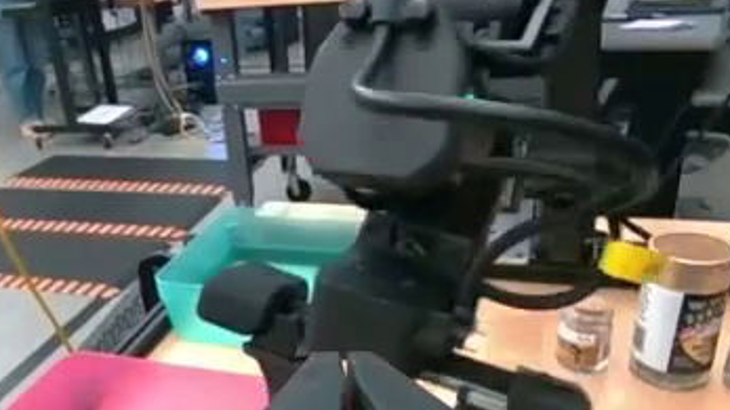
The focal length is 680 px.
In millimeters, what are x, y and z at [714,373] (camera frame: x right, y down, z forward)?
(278, 137, 573)

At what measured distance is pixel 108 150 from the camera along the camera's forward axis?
13.925 feet

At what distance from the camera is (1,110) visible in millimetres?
5390

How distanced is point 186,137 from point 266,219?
378.1 centimetres

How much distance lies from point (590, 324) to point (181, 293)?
35.1 cm

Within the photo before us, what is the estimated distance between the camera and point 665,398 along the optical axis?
1.781ft

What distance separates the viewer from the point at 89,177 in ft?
12.41

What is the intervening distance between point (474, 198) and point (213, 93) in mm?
4799

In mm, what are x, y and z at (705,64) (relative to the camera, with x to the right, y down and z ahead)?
(505, -207, 1118)

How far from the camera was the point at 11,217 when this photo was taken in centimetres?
329.5

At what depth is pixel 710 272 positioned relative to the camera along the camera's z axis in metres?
0.51

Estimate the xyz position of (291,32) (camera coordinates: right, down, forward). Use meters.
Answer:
(-0.293, -0.660, 2.693)

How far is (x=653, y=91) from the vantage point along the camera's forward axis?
1138mm

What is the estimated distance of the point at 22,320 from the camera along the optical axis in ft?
7.71

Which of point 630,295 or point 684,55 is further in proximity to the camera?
point 684,55

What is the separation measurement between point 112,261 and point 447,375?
2691 mm

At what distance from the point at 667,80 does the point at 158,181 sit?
296.6cm

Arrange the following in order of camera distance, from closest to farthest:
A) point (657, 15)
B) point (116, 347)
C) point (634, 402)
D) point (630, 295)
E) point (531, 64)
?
point (531, 64), point (634, 402), point (116, 347), point (630, 295), point (657, 15)

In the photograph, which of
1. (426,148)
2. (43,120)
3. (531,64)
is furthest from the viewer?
(43,120)

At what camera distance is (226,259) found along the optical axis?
30.18 inches

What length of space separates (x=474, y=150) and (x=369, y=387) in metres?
0.17

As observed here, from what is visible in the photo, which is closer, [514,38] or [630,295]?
[514,38]

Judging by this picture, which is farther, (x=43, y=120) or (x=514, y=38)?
(x=43, y=120)
